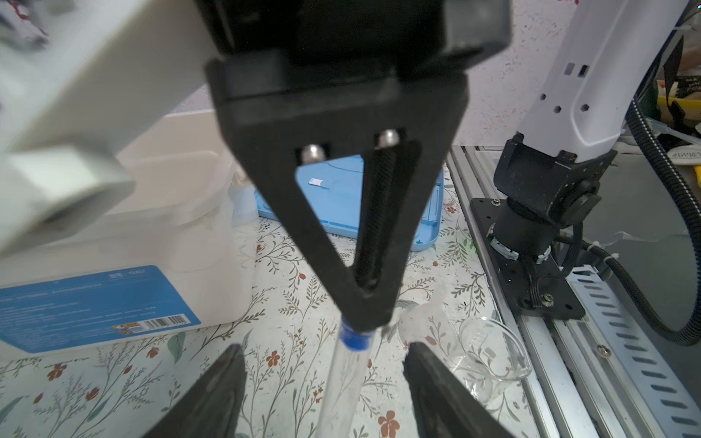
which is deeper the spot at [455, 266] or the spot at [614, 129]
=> spot at [455, 266]
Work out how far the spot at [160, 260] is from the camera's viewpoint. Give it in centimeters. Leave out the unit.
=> 20.4
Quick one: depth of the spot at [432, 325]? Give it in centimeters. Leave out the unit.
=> 27.3
